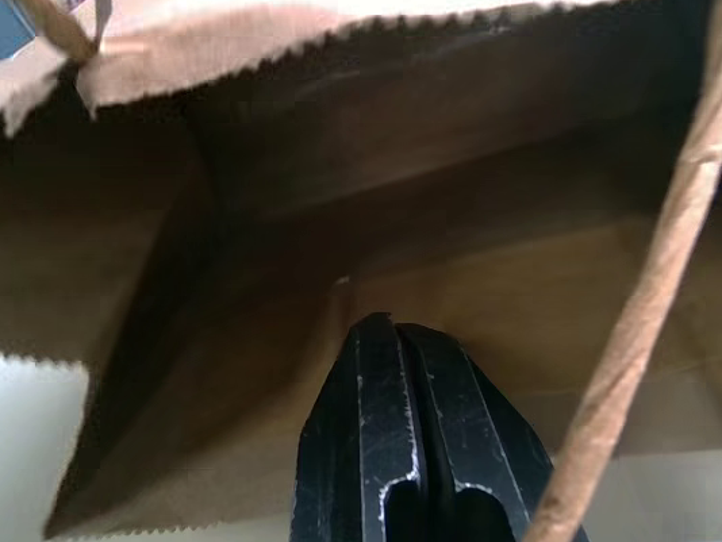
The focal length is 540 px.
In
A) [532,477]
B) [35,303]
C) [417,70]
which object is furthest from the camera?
[417,70]

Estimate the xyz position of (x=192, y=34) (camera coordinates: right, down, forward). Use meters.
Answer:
(-0.020, -0.028, 0.062)

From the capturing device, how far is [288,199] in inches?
6.85

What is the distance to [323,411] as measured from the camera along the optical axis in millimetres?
70

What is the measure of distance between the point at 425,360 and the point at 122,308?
0.069 metres

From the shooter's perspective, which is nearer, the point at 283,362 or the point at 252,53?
the point at 252,53

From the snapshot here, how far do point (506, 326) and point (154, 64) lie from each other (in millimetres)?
76

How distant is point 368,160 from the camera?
16.6 cm

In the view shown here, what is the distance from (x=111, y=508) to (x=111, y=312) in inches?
1.48

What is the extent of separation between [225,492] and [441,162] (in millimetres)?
110

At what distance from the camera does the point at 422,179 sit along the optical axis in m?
0.164

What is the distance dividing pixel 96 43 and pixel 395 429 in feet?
0.194

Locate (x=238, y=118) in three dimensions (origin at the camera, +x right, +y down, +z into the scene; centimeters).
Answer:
(-3.7, -4.6, 16.2)

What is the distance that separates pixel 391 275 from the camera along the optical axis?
0.132m

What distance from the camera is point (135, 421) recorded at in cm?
10.9

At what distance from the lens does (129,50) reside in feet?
0.206

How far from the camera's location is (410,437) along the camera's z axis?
0.063 m

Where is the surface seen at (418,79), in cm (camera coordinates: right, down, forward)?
(1.6, -5.4, 15.1)

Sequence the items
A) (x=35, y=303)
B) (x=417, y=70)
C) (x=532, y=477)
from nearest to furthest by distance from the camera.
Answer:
(x=532, y=477) → (x=35, y=303) → (x=417, y=70)

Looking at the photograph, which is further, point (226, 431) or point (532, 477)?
point (226, 431)

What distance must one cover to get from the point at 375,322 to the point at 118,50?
5.0 cm

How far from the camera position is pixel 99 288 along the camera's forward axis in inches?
4.17

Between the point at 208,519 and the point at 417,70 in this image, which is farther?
the point at 417,70
